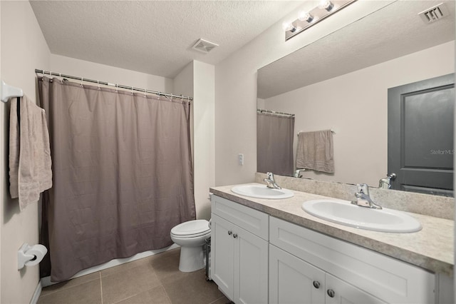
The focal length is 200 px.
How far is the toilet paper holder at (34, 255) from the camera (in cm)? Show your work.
Edge pixels: (17, 252), (47, 252)
Actual size ~ 19.6 cm
Size in pixels = 47 - 17 = 30 px
Distance from the camera = focal length * actual size / size in pixels = 200 * 19.6 / 30 = 130.7 cm
